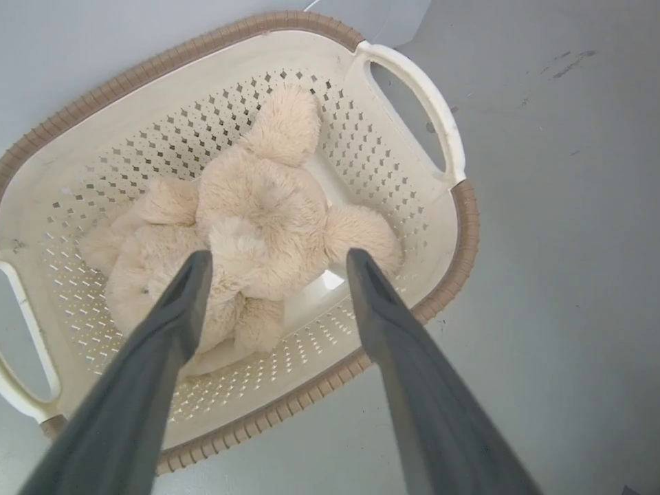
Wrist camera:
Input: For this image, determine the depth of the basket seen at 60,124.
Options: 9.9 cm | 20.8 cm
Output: 20.8 cm
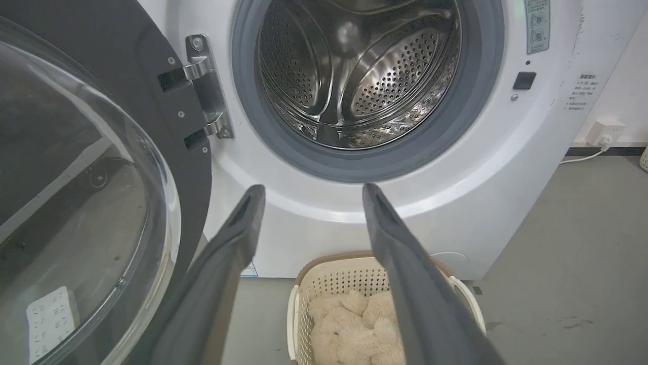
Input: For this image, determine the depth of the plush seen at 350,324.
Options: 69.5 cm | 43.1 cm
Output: 43.1 cm
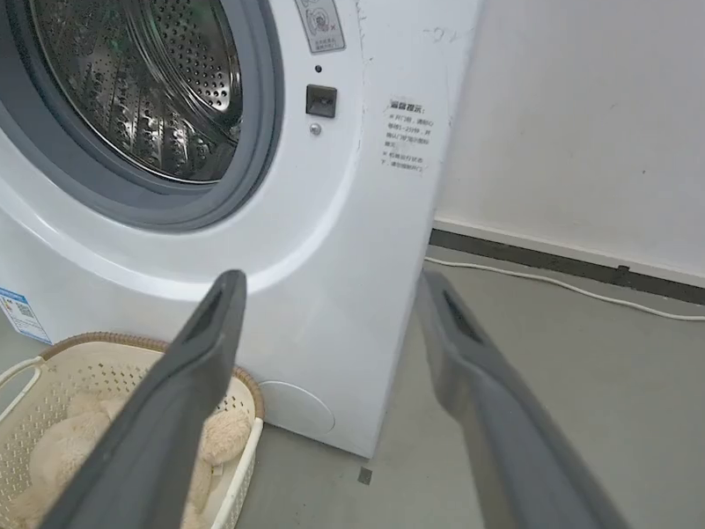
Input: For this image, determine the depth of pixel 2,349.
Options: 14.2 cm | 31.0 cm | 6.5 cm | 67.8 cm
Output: 67.8 cm
